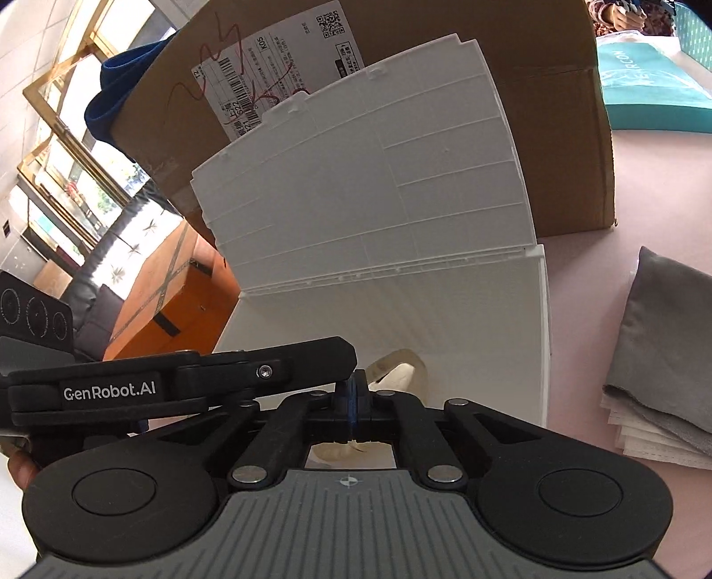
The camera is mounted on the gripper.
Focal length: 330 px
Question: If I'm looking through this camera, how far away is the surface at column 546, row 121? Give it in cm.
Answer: Approximately 16.0 cm

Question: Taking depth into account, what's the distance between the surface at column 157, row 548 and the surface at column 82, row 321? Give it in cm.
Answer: Approximately 180.0 cm

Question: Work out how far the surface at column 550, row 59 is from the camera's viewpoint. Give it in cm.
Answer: Approximately 12.5 cm

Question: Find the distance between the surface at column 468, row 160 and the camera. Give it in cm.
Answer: Approximately 13.3 cm

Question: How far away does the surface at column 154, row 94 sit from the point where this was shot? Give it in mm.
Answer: Approximately 216 mm

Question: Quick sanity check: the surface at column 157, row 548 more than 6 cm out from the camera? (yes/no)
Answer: No

